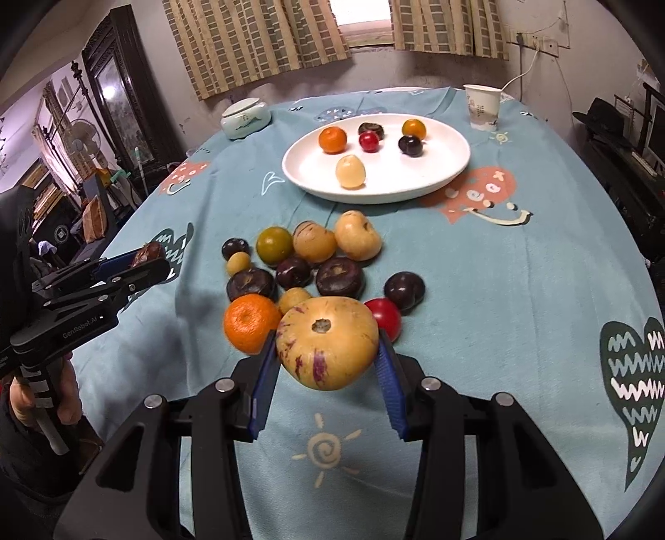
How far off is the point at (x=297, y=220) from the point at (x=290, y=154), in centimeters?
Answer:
12.8
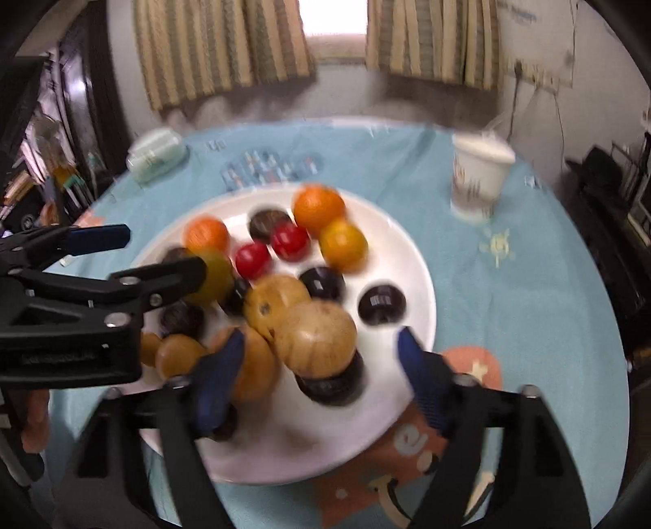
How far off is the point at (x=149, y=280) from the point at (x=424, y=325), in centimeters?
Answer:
14.6
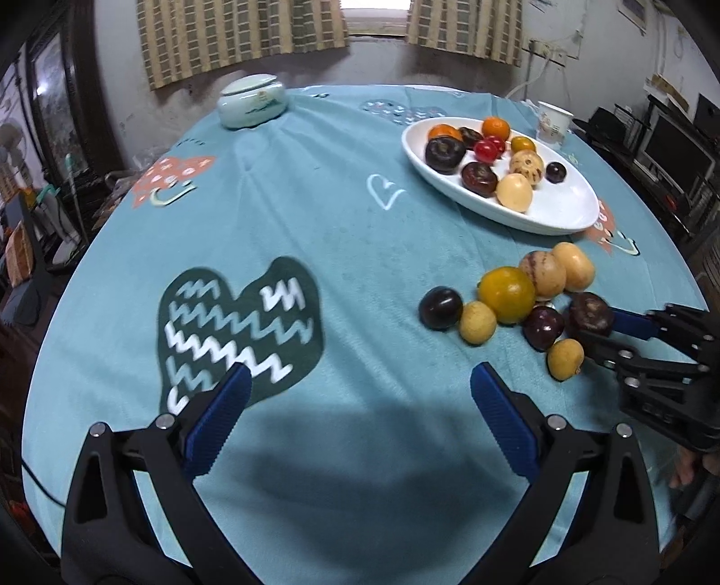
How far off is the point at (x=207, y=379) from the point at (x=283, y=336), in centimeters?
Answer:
6.0
